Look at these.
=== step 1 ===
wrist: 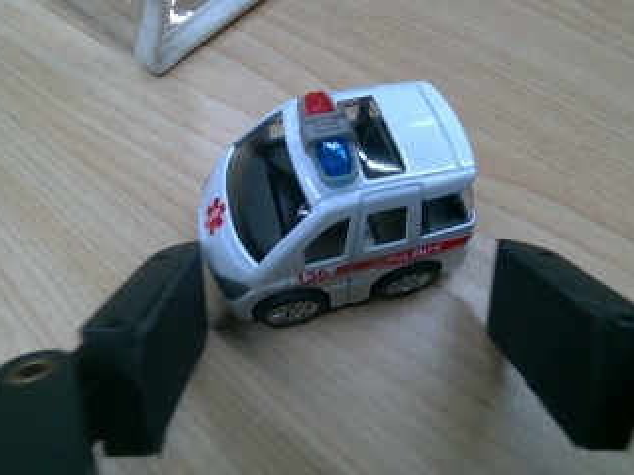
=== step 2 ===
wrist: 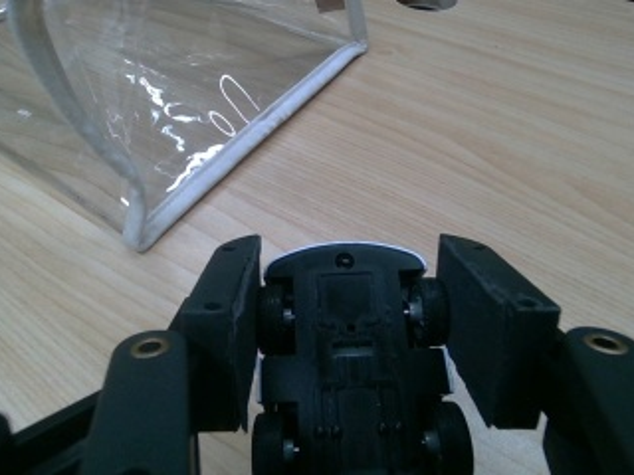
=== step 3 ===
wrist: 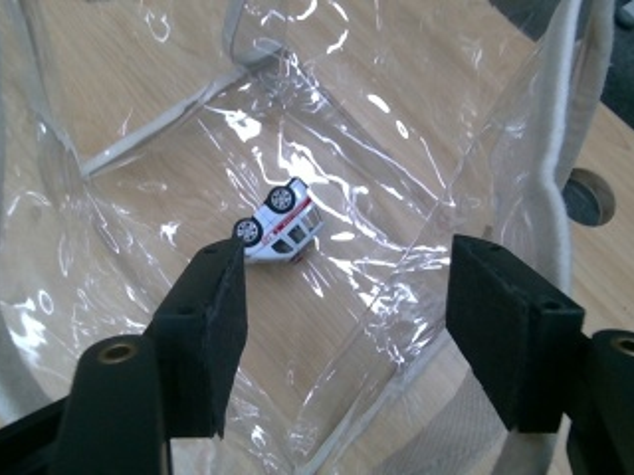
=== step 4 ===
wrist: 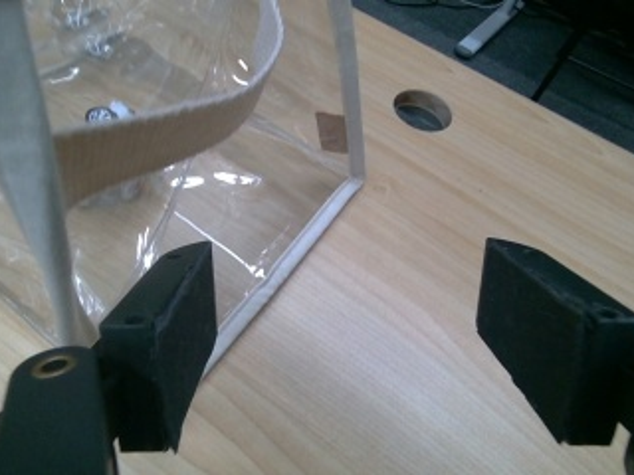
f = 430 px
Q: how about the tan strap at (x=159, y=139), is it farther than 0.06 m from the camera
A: Yes.
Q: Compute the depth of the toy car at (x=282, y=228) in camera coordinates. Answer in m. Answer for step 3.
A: 0.250 m.
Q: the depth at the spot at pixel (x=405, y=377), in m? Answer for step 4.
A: 0.234 m.
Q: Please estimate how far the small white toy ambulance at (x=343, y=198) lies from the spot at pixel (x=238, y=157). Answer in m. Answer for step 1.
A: 0.025 m.
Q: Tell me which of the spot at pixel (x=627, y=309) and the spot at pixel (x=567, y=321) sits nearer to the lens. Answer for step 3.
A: The spot at pixel (x=567, y=321).
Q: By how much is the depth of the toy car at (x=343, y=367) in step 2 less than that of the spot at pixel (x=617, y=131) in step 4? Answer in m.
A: 1.371 m.
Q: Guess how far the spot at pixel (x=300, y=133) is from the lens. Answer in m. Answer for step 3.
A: 0.317 m.
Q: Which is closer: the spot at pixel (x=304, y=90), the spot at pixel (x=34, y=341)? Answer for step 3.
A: The spot at pixel (x=34, y=341).
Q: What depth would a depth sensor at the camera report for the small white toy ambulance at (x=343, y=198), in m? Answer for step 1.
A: 0.072 m.
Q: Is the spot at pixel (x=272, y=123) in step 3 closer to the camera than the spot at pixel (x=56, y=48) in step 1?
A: No.
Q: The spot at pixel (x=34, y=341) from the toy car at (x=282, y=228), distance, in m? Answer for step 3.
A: 0.163 m.
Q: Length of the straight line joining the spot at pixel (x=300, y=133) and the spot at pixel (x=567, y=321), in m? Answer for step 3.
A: 0.270 m.
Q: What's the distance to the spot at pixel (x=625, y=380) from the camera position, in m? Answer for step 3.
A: 0.058 m.
